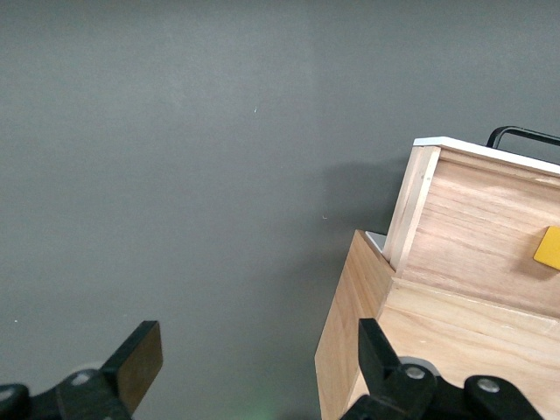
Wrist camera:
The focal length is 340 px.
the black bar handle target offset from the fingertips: 28.2 centimeters to the right, 13.9 centimeters up, 24.4 centimeters forward
